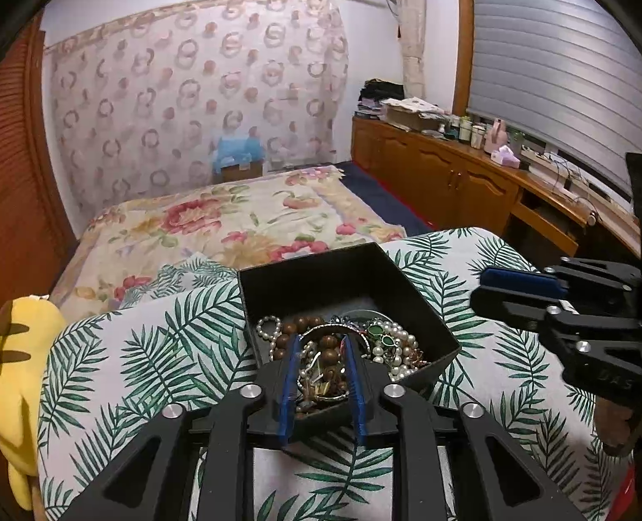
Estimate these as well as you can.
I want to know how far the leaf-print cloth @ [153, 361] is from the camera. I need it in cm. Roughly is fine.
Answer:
19 cm
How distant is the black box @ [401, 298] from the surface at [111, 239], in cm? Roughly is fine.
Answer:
109 cm
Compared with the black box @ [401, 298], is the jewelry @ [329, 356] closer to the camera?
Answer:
yes
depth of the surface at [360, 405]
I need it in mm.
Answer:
71 mm
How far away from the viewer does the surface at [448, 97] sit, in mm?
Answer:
1511 mm
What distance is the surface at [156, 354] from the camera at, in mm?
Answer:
194 mm
